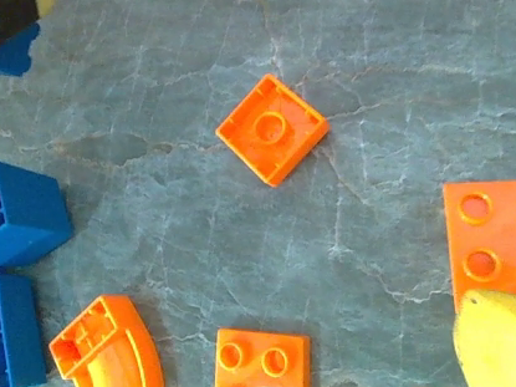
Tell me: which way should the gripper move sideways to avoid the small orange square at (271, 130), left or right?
left
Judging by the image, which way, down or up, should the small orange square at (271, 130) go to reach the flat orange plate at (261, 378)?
down
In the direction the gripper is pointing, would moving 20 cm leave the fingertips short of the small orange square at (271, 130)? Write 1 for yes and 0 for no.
0
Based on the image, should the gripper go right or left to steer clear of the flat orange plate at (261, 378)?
left
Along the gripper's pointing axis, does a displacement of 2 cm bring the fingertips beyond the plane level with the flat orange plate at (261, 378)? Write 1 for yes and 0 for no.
0
